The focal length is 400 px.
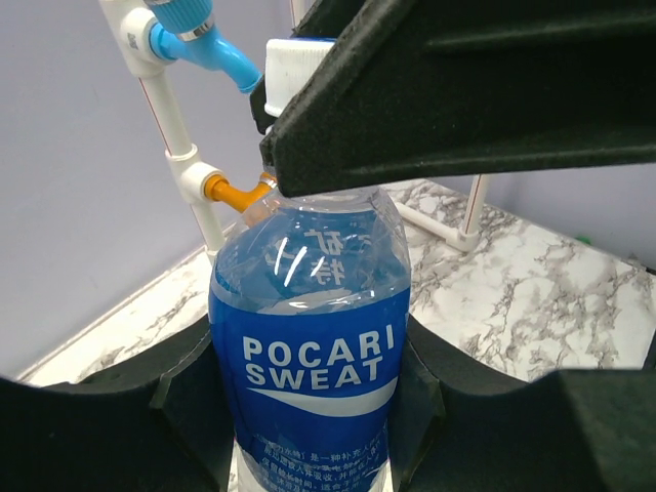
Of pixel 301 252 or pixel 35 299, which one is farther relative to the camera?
pixel 35 299

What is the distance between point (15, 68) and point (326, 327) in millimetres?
557

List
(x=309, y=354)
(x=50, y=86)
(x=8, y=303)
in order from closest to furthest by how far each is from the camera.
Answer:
(x=309, y=354), (x=50, y=86), (x=8, y=303)

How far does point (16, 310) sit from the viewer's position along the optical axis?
571 mm

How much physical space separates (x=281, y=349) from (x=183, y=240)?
2.382 ft

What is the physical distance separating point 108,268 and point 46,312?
10.7cm

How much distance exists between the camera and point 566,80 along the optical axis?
0.242 ft

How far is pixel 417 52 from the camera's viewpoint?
0.069 metres

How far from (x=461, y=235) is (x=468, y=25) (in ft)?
2.236

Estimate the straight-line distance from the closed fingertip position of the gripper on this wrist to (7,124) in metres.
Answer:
0.520

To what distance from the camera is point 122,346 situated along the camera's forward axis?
2.095 ft

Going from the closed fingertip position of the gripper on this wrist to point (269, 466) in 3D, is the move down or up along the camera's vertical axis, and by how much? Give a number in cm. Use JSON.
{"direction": "down", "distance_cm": 4.0}

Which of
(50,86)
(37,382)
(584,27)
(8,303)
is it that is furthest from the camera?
(37,382)

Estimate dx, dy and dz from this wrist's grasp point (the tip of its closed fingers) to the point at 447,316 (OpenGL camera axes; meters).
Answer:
(0.195, -0.087, -0.503)

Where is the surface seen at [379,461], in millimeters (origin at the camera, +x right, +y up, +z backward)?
(14, -60, -114)

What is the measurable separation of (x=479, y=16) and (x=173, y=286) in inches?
28.79

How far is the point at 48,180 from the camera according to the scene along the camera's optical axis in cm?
52.8

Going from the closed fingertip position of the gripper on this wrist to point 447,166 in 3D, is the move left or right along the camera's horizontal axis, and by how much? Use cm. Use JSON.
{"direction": "right", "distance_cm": 3.0}

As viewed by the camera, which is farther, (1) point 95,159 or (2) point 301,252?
(1) point 95,159

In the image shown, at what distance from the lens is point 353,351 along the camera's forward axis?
9.1 centimetres

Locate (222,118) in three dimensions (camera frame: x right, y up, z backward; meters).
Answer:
(-0.190, 0.232, -0.699)

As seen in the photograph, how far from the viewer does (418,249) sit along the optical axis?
2.486 ft

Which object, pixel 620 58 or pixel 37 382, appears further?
pixel 37 382

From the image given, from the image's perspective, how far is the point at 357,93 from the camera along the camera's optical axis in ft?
0.231

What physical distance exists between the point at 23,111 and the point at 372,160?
567mm

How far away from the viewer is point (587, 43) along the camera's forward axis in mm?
69

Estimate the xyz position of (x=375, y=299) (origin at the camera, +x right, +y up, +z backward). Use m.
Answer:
(0.010, -0.011, -0.092)
